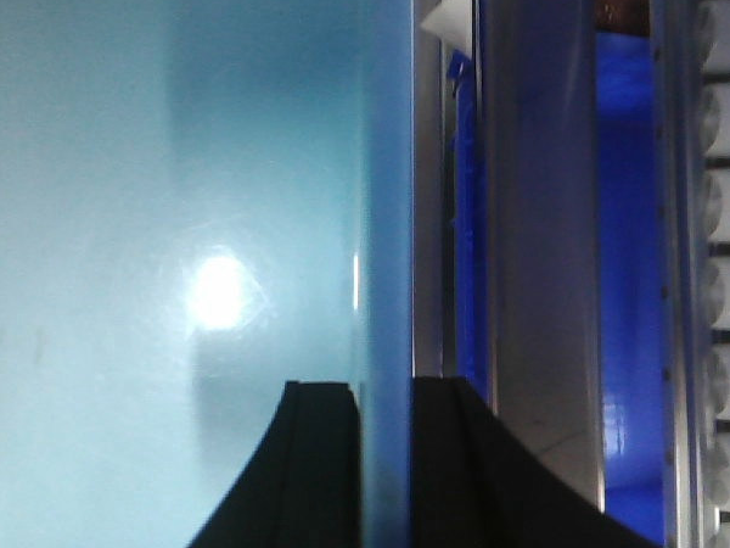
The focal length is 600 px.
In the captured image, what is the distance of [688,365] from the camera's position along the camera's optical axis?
22.8 cm

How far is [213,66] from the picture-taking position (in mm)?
171

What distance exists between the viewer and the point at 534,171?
21.0 centimetres

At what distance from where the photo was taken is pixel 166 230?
16.1cm

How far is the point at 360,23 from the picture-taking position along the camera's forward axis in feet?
0.613

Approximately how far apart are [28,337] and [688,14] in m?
0.261

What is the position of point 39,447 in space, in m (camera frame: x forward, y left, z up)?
(0.169, 0.091, -0.049)

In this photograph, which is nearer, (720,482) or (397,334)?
(397,334)

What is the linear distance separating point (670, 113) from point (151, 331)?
21.4cm

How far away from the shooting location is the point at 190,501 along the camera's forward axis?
0.170 meters

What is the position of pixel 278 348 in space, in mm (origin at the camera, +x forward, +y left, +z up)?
(169, 25, -21)

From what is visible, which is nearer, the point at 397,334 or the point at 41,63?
the point at 397,334

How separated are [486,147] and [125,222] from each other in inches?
4.73

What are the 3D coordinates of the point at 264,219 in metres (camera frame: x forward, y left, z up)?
(0.165, 0.028, 0.015)

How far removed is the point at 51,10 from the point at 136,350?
0.107 meters

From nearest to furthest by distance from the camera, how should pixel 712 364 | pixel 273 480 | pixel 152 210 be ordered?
1. pixel 273 480
2. pixel 152 210
3. pixel 712 364

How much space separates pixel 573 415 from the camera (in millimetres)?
203

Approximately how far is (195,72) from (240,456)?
4.36 inches

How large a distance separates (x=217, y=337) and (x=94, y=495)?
0.188 feet

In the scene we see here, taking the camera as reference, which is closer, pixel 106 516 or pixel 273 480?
pixel 273 480

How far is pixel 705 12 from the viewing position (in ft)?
0.769

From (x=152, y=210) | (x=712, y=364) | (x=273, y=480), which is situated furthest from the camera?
(x=712, y=364)

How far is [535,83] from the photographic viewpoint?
21.1 cm
